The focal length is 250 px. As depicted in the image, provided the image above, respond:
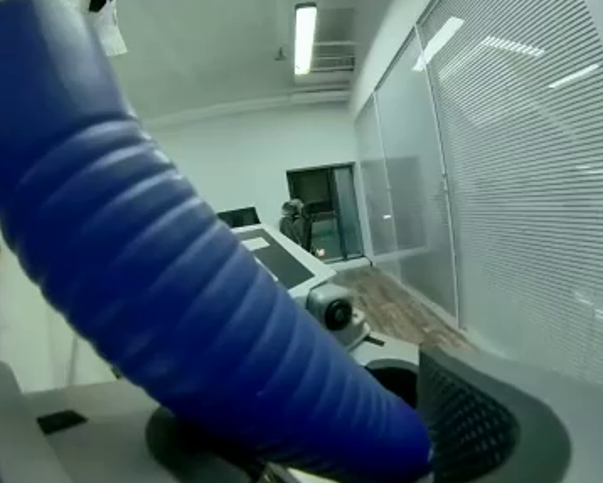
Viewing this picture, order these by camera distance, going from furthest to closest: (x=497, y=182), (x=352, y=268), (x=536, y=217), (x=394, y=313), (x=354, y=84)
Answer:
(x=352, y=268) > (x=354, y=84) > (x=394, y=313) > (x=497, y=182) > (x=536, y=217)

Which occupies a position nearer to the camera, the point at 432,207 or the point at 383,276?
the point at 432,207

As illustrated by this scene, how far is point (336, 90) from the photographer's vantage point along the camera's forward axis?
146.65 inches

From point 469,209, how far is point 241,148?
12.418ft

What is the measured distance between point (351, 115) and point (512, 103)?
11.505ft

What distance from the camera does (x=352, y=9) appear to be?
102.64 inches

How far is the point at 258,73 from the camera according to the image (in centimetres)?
378.2

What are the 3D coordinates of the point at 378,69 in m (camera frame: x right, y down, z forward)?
(0.800, -1.943, 2.395)

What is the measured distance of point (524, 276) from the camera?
987mm

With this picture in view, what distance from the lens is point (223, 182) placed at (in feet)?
14.129

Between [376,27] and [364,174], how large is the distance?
2145mm

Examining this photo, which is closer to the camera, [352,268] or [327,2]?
[327,2]

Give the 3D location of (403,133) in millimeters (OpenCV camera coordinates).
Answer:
(951, -1036, 2153)

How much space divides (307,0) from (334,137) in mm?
2200

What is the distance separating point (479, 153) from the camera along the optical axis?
117.8 cm

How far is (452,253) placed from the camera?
167.1 cm

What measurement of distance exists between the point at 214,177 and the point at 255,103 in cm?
141.5

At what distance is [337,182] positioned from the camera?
455.5 centimetres

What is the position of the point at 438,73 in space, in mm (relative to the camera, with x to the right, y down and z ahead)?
(913, -1177, 1366)

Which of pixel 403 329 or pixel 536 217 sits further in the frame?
pixel 403 329

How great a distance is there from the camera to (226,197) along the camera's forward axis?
4.353m

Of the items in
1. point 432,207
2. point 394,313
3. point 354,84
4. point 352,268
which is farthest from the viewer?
point 352,268

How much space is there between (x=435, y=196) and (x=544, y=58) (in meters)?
1.282
